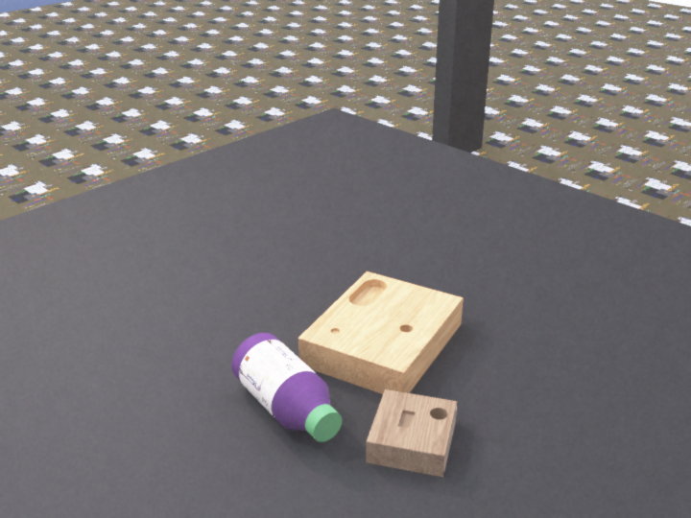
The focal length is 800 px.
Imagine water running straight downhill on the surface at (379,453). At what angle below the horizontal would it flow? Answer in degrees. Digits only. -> 90
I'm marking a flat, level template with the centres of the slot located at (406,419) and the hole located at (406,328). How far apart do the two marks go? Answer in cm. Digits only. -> 12.5
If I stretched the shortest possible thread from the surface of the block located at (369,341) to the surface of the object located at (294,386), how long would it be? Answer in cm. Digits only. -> 1.8
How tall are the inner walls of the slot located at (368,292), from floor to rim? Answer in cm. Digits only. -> 1.0
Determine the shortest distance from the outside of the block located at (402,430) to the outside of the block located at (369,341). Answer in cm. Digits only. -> 1.6
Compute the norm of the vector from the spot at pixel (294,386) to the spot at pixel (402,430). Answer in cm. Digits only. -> 10.2
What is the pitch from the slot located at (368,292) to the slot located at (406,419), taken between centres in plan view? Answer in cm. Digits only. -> 19.7
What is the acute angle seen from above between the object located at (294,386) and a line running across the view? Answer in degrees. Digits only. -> 55
